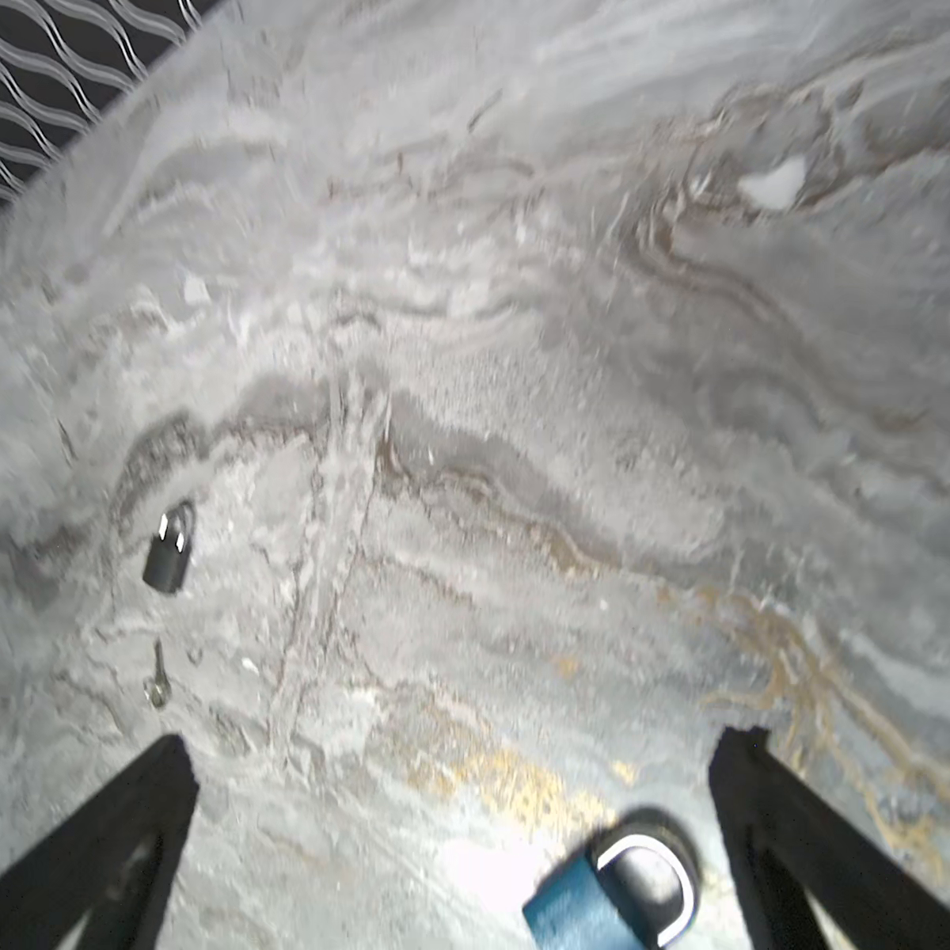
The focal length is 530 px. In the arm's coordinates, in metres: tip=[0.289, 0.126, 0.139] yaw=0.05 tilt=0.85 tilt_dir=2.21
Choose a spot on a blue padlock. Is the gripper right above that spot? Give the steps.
Blue padlock: pixel (583, 912)
Spot straight below the gripper: (626, 667)
Gap right in the picture ≈ -0.018 m
Gap up in the picture ≈ -0.076 m
Picture right, in the arm's axes = (cos(yaw), sin(yaw)) = (cos(0.05), sin(0.05)) = (0.999, 0.050)
Picture up, in the arm's axes = (-sin(yaw), cos(yaw)) = (-0.050, 0.999)
Move = gap right · picture right + gap up · picture up = -0.018 · (0.999, 0.050) + (-0.076) · (-0.050, 0.999) = (-0.014, -0.077) m
Target = tip + move = (0.289, 0.126) + (-0.014, -0.077) = (0.275, 0.049) m
Length of the move = √((-0.014)² + (-0.077)²) = 0.078 m
Lined up (within 0.02 m)? 0.078 ≥ 0.02, so no
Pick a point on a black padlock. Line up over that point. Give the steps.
Black padlock: pixel (165, 565)
Spot straight below the gripper: (626, 667)
Gap right in the picture ≈ -0.283 m
Gap up in the picture ≈ 0.040 m
Picture right, in the arm's axes = (cos(yaw), sin(yaw)) = (cos(0.05), sin(0.05)) = (0.999, 0.050)
Picture up, in the arm's axes = (-sin(yaw), cos(yaw)) = (-0.050, 0.999)
Move = gap right · picture right + gap up · picture up = -0.283 · (0.999, 0.050) + 0.040 · (-0.050, 0.999) = (-0.285, 0.026) m
Target = tip + move = (0.289, 0.126) + (-0.285, 0.026) = (0.004, 0.152) m
Length of the move = √((-0.285)² + 0.026²) = 0.286 m
Lined up to begin with (within 0.02 m)? 0.286 ≥ 0.02, so no
